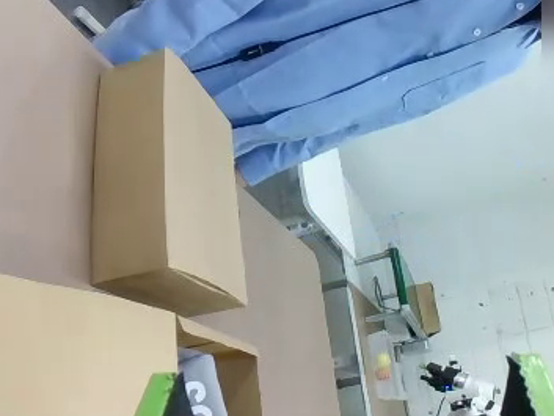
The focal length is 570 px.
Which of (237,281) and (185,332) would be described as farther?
(237,281)

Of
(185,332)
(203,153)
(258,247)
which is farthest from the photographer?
(258,247)

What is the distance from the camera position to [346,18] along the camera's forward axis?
749 millimetres

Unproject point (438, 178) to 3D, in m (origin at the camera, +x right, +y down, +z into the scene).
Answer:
(1.160, -0.218, 3.986)

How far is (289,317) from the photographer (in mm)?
1034

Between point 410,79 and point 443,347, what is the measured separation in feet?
10.464

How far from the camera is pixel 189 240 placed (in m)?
0.532

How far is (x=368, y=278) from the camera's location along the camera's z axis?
7.660 feet

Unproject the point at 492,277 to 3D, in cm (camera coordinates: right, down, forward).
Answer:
(151.6, 49.0, 381.2)

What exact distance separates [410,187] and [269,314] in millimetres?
3311

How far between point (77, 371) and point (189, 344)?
17.7 centimetres

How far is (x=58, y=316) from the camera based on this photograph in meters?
0.374

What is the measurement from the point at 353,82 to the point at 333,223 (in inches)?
37.77

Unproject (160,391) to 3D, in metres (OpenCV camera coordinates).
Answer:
(-0.027, 0.042, 0.125)

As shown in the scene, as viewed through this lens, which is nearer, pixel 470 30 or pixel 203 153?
pixel 203 153

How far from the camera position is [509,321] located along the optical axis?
11.921 feet

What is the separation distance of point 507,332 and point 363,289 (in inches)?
74.16

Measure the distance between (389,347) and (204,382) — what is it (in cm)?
205.0

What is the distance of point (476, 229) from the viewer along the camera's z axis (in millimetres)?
4006

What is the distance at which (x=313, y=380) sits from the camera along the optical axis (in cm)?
108.2

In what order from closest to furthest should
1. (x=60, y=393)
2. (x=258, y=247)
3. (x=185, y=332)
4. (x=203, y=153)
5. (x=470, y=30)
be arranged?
(x=60, y=393) < (x=185, y=332) < (x=203, y=153) < (x=470, y=30) < (x=258, y=247)

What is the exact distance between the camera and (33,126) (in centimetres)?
47.7

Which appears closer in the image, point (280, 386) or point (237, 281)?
point (237, 281)
